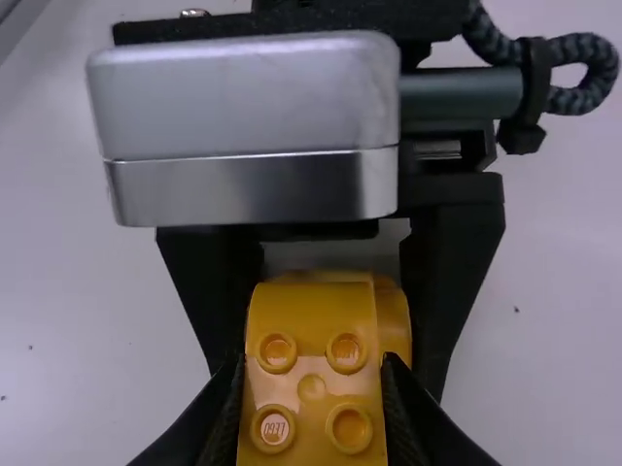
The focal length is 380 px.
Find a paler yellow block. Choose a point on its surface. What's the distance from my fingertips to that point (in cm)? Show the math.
Where the fingertips would meet: pixel (314, 377), depth ≈ 9.5 cm
Paler yellow block: pixel (323, 327), depth ≈ 9.3 cm
Ahead = object depth - fingertip depth = 9.3 - 9.5 = -0.2 cm
Right of the fingertips ≈ 0.2 cm
Down from the fingertips ≈ -1.3 cm
Distance = sqrt(ahead^2 + right^2 + down^2) = sqrt((-0.2)^2 + 0.2^2 + (-1.3)^2) = 1.3 cm
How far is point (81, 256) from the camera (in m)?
0.188
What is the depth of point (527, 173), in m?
0.195
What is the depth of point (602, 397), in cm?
13.7
